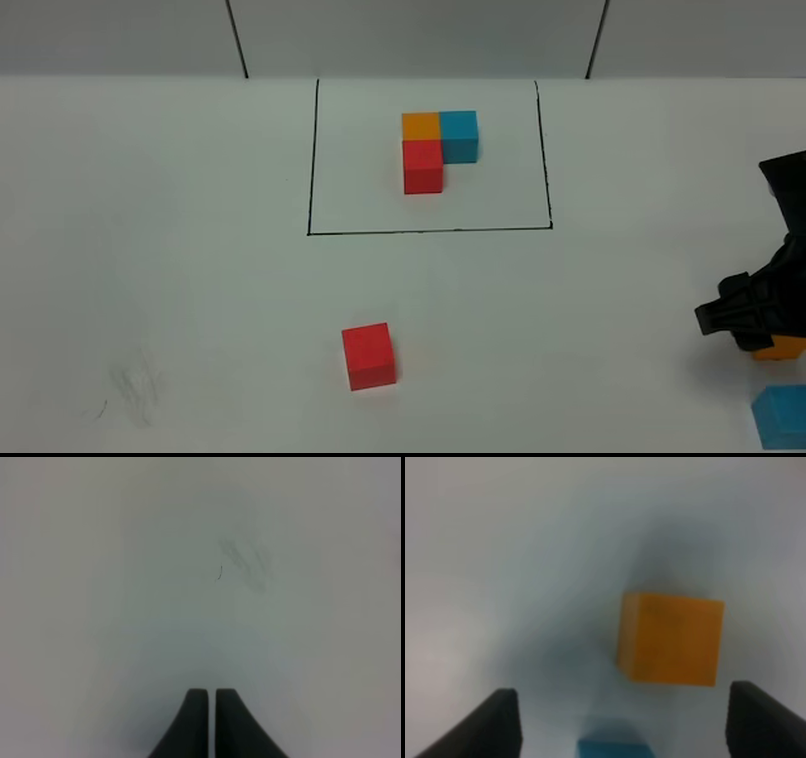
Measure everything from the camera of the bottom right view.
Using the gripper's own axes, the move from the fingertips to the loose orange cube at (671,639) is two centimetres to the right, zero centimetres up and four centimetres forward.
